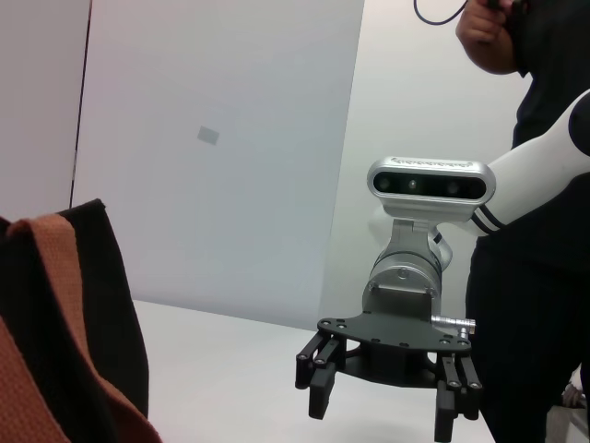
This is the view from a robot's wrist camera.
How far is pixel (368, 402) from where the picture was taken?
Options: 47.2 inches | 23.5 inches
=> 23.5 inches
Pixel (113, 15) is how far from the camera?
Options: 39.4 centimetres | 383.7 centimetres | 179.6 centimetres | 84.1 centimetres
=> 84.1 centimetres
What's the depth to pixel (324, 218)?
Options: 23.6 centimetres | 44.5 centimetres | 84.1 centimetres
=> 84.1 centimetres
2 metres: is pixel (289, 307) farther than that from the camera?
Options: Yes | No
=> No
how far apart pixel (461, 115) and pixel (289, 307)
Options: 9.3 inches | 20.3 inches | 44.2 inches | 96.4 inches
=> 44.2 inches
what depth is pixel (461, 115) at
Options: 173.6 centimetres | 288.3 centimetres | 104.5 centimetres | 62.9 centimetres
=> 173.6 centimetres
